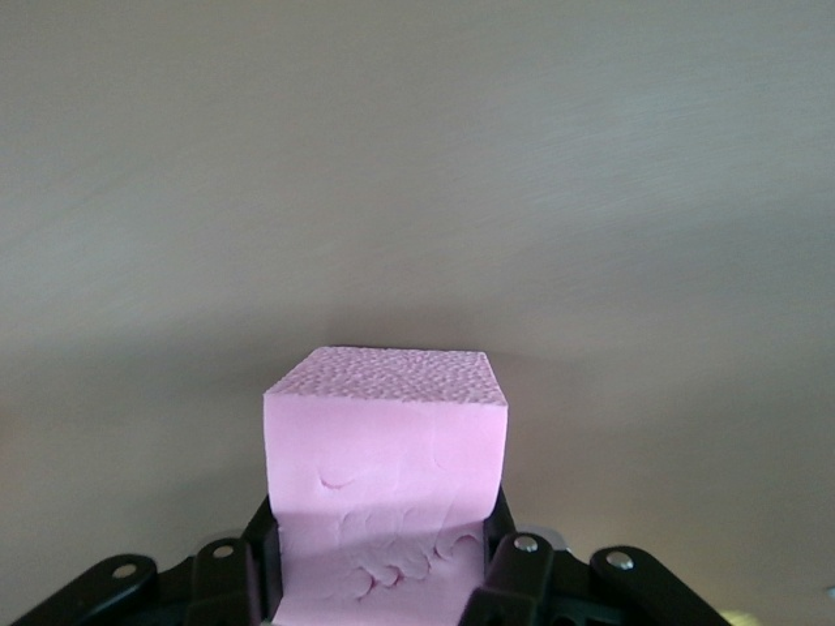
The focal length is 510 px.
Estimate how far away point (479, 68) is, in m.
0.17
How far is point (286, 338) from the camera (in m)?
0.18
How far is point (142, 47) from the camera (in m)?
0.17
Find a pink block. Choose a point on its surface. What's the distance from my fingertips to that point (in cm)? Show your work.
Where the fingertips would meet: pixel (387, 498), depth ~ 16.4 cm
Pink block: pixel (384, 440), depth ~ 12.4 cm
Forward = object depth - fingertip depth = 12.4 - 16.4 = -4.0 cm
Right of the fingertips ~ 0.2 cm
Down from the fingertips ~ -2.9 cm
Distance = sqrt(forward**2 + right**2 + down**2) = sqrt((-4.0)**2 + 0.2**2 + (-2.9)**2) = 4.9 cm
